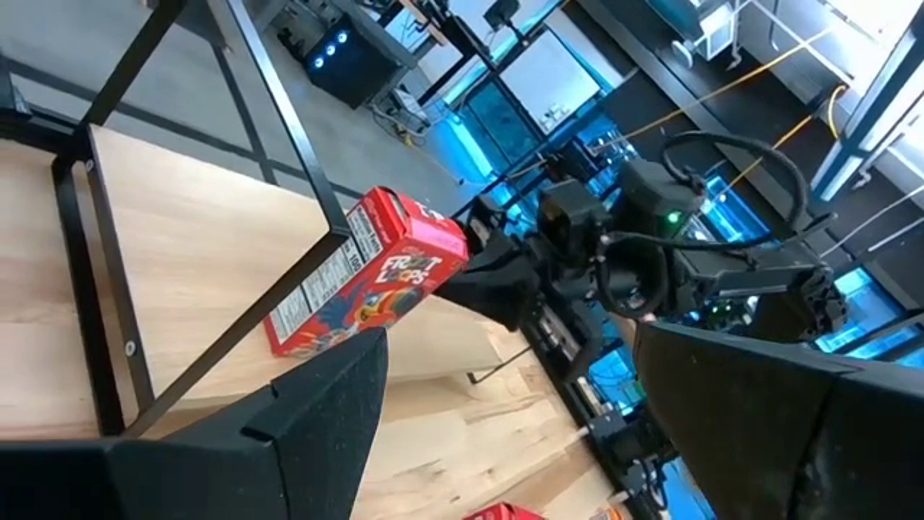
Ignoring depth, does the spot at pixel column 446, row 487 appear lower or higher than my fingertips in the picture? lower
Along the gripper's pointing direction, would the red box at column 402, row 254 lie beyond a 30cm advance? no
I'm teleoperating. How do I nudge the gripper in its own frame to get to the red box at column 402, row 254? 46mm left, 30mm down, 151mm forward
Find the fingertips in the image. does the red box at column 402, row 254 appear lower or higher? higher
